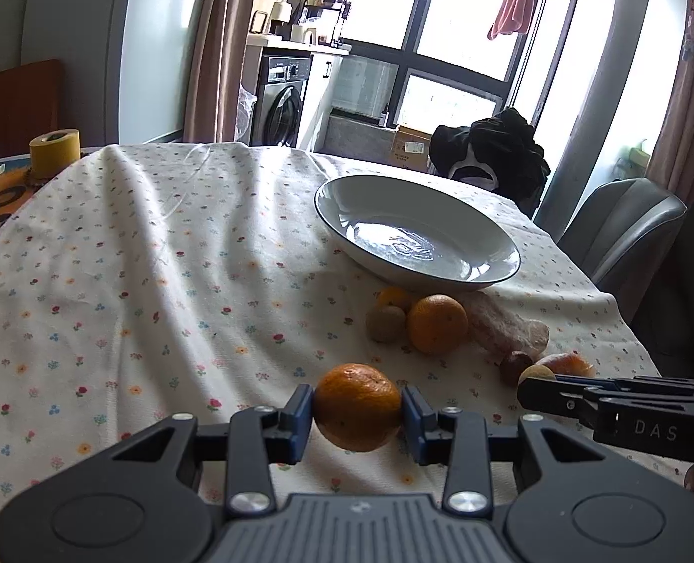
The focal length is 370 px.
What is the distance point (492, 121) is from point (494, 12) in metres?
1.709

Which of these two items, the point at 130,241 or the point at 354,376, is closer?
the point at 354,376

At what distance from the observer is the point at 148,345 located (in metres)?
0.208

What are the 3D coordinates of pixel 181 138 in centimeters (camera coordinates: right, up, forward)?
(-57.0, 49.8, 112.5)

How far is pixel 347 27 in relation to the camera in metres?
2.449

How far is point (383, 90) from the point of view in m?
2.678

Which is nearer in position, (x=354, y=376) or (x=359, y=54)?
(x=354, y=376)

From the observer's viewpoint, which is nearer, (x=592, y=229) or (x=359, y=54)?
(x=592, y=229)

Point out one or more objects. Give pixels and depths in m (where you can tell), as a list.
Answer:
- yellow tape roll (55, 152): 0.365 m
- grey chair (624, 232)

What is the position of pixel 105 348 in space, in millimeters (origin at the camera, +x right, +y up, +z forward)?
(-154, -40, 198)

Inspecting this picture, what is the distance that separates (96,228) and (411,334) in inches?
11.97

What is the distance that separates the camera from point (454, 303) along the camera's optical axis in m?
0.249

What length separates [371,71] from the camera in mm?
2612

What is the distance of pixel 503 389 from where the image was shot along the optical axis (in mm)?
243

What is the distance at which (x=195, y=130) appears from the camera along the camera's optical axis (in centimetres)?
114.7

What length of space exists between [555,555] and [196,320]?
24.0 cm

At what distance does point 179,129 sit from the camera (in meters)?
1.099

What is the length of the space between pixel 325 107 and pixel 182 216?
8.350 ft
